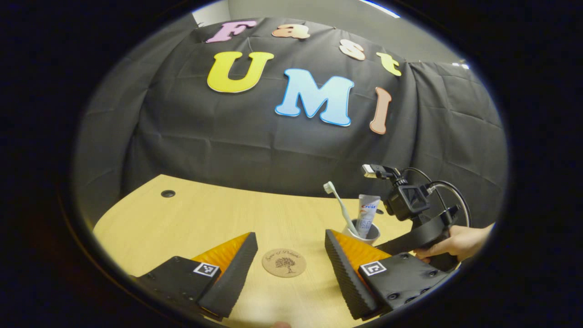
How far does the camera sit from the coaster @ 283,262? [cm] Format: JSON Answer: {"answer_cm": 26.0}
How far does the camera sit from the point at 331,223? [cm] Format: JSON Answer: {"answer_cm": 48.3}
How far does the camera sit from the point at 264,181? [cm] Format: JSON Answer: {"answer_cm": 74.7}
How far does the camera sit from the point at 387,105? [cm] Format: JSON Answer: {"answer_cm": 73.1}
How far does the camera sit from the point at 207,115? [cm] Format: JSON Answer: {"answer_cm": 61.3}
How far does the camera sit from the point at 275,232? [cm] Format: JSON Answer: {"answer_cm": 37.9}
